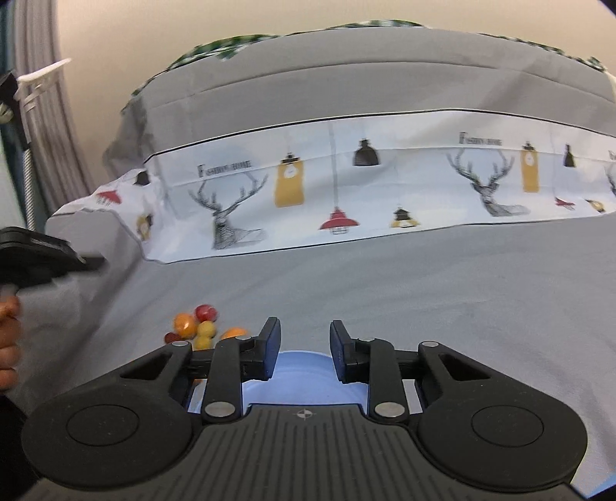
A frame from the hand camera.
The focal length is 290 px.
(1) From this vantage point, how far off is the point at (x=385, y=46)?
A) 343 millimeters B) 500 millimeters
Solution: B
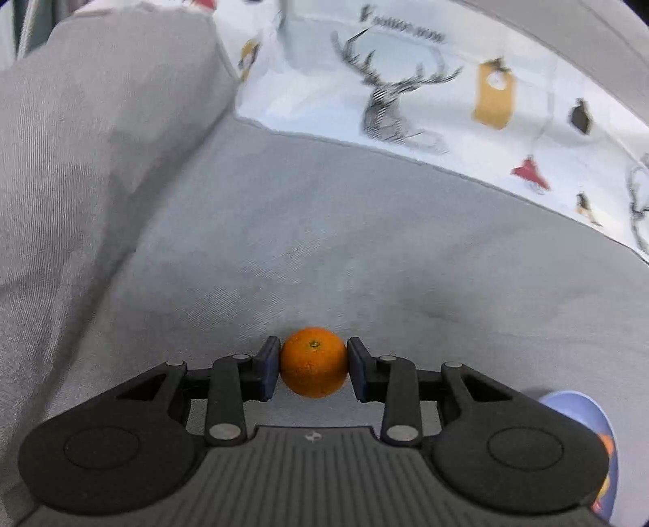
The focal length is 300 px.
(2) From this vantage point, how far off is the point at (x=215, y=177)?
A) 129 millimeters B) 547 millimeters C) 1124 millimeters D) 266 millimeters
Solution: D
